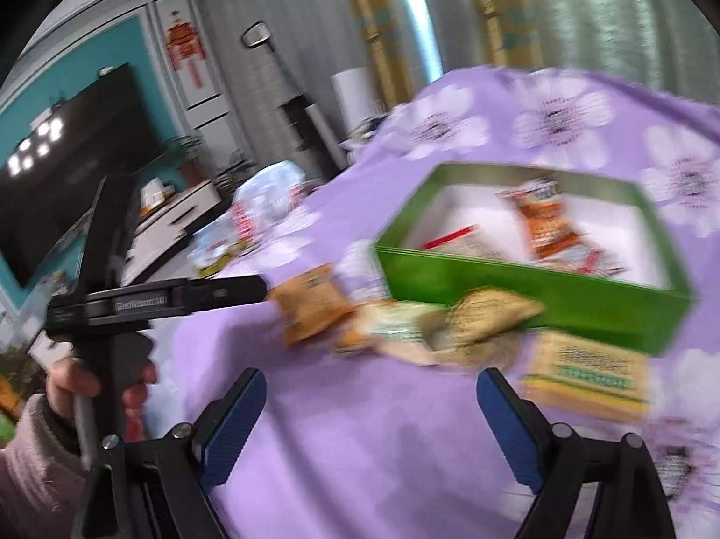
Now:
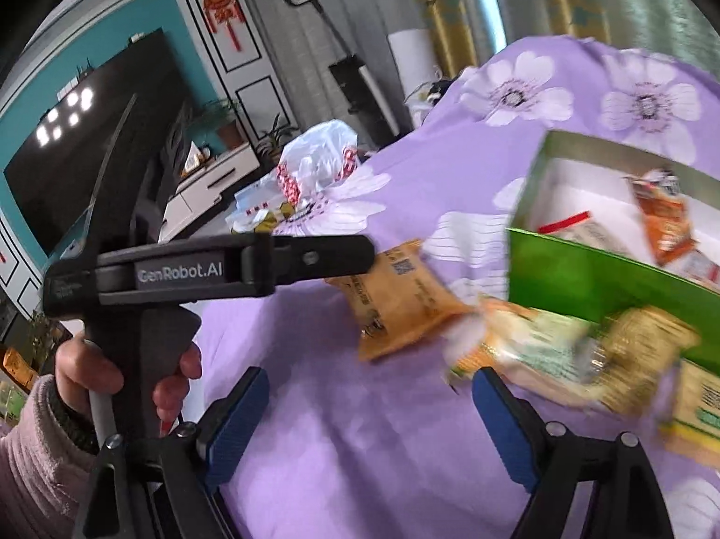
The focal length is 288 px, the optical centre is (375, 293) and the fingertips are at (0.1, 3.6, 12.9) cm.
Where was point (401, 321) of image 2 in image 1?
[309, 319]
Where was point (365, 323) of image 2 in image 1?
[285, 322]
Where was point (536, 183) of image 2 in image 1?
[417, 210]
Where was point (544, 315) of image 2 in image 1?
[407, 304]
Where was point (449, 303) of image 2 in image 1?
[343, 305]
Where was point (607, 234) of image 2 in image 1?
[487, 241]
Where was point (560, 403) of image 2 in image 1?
[413, 364]
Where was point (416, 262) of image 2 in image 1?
[324, 279]
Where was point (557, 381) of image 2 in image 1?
[409, 348]
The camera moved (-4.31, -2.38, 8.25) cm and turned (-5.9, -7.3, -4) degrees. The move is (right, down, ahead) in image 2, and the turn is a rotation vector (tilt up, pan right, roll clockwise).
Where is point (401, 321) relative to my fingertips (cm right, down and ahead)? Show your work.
Match in image 1: (309, 319)
Lens distortion: small
Corrected for the turn = (309, 319) rotated by (5.9, 7.3, 4) degrees = (346, 286)
Shift in x = 346 - 401 = -55 px
Pixels from centre = 346 - 375 = -29 px
Depth = (focal length * move right - pixels from centre * move ahead) / shift = (288 * (-4.31) - (-29) * 8.25) / (-55) = (-1241.28 - (-239.25)) / (-55) = -1002.03 / (-55) = 18.2 cm
Right of the camera = (x - centre x) * depth / focal length = (401 - 375) * 18.2 / 288 = 1.6 cm
Down from the camera = (y - centre y) * depth / focal length = (321 - 293) * 18.2 / 288 = 1.8 cm
From the fingertips = (right, down, depth) - fingertips = (1.6, 1.8, 18.2) - (0.1, 3.6, 12.9) = (1.5, -1.8, 5.3) cm
Between the fingers? no
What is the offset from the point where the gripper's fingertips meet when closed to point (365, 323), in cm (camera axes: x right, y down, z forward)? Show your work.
Match in image 1: (285, 322)
Lens distortion: too large to triangulate
Depth ~ 18.1 cm
Right of the camera = (x - centre x) * depth / focal length = (365 - 375) * 18.1 / 288 = -0.6 cm
Down from the camera = (y - centre y) * depth / focal length = (323 - 293) * 18.1 / 288 = 1.9 cm
From the fingertips = (right, down, depth) - fingertips = (-0.6, 1.9, 18.1) - (0.1, 3.6, 12.9) = (-0.7, -1.7, 5.2) cm
Between the fingers? no
